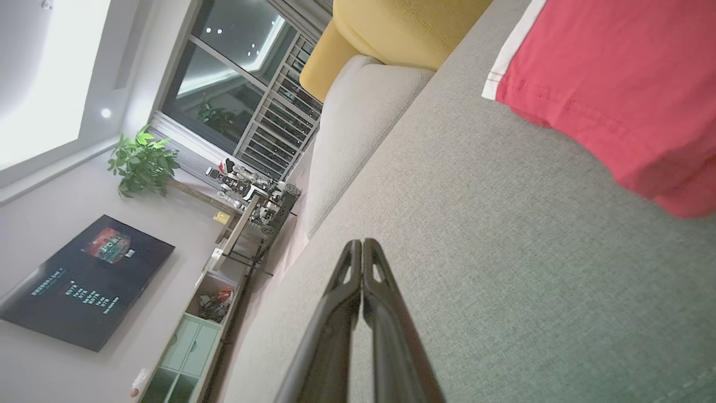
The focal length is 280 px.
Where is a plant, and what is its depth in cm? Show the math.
Pixel: (142, 162)
Endpoints: (130, 138), (157, 193)
Span in the image = sqrt((157 - 130)^2 + (193 - 138)^2) = 61 px
Actual span: about 70.0 cm
Depth = focal length * actual span / span in the image = 280 * 70.0 / 61 = 321.3 cm
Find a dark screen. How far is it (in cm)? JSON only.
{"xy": [84, 280], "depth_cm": 224.3}
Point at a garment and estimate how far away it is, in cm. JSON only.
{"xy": [615, 84], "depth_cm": 12.7}
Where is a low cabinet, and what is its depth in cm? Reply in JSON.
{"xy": [184, 346], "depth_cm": 209.8}
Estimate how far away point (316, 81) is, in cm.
276.1
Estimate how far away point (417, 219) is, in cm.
26.5
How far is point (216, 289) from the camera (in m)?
2.769
